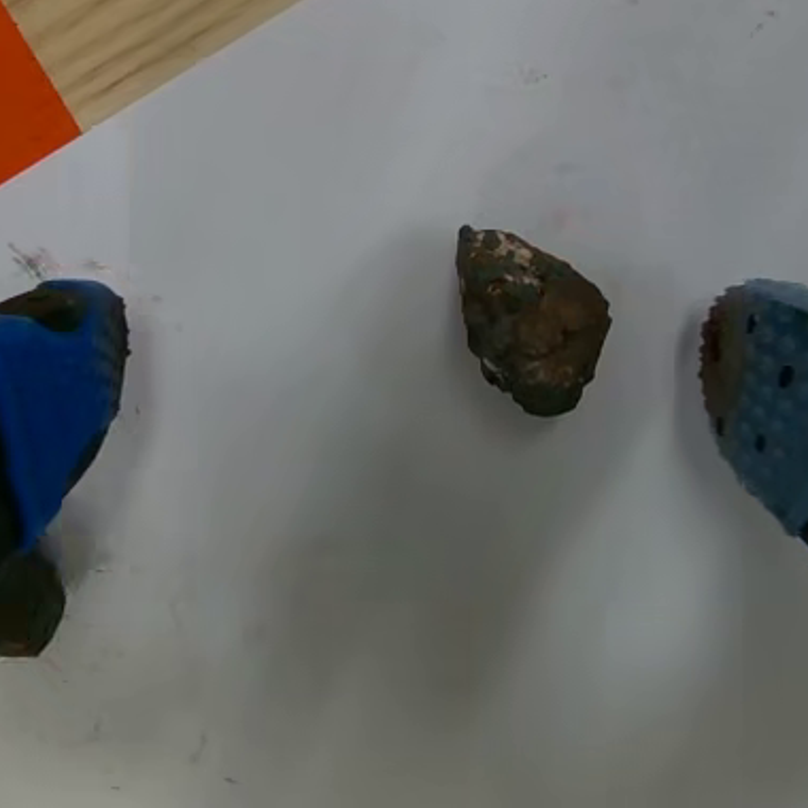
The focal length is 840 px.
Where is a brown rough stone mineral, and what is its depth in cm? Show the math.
Pixel: (530, 320)
Edges: (459, 289), (595, 364)
Span in the image = sqrt((595 - 459)^2 + (364 - 289)^2) = 155 px
Actual span: about 2.0 cm
Distance from the camera = focal length * actual span / span in the image = 840 * 2.0 / 155 = 10.8 cm
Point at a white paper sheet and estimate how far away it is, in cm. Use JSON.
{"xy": [672, 43], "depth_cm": 11.3}
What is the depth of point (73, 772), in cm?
15.0
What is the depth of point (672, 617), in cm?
13.7
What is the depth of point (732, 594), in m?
0.135
